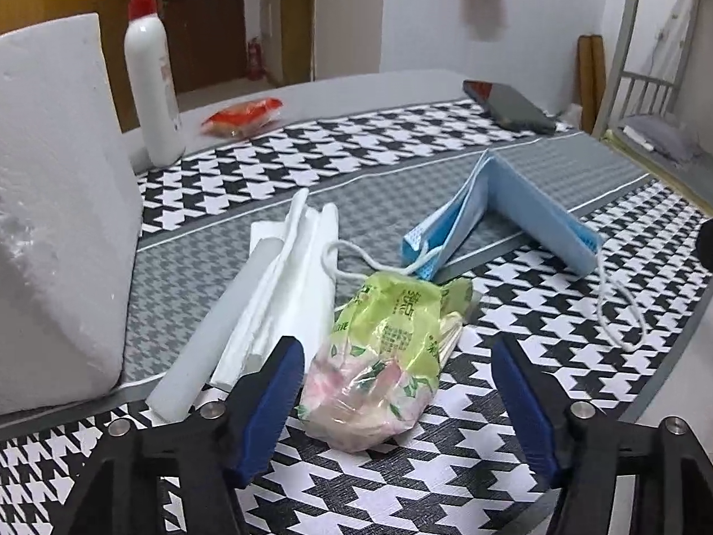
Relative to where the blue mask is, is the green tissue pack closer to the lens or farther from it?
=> closer
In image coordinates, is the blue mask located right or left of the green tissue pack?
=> right
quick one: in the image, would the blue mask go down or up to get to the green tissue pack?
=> down
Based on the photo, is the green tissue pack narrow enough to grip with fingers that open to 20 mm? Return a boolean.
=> false
